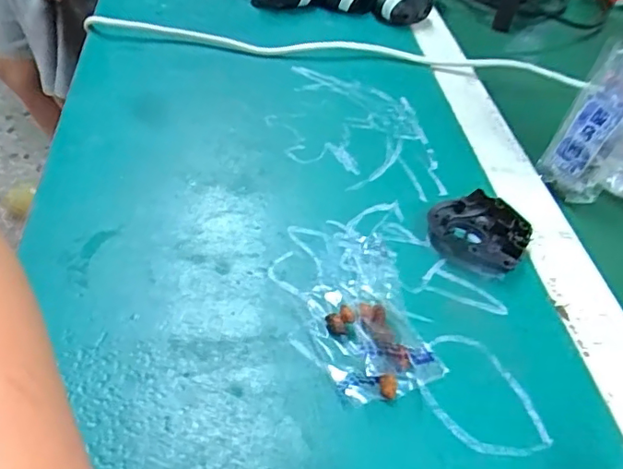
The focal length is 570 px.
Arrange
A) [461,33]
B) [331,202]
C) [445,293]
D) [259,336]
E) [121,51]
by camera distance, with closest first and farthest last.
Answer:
[259,336], [445,293], [331,202], [121,51], [461,33]

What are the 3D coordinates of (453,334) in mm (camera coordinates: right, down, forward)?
(76, 53, 303)

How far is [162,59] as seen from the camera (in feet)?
1.605

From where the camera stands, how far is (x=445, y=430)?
0.266 meters

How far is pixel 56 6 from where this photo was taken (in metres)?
0.849

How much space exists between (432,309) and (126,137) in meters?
0.247

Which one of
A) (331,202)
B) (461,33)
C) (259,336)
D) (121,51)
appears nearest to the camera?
(259,336)

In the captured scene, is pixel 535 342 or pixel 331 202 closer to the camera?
pixel 535 342

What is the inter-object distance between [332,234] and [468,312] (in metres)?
0.092

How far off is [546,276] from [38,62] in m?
0.960

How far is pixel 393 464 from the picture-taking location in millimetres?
252

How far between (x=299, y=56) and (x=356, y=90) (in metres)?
0.068

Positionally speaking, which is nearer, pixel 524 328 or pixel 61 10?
pixel 524 328

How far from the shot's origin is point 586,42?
636 mm

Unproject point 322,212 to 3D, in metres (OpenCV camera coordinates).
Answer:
(0.007, -0.014, 0.359)

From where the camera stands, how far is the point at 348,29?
1.840 ft

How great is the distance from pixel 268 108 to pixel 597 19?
0.415 meters

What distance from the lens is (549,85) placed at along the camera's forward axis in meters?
0.504

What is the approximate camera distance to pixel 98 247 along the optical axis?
327 mm

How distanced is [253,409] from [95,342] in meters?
0.087

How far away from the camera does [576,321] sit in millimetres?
321

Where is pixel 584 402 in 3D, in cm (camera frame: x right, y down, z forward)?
(13.4, 8.2, 28.0)
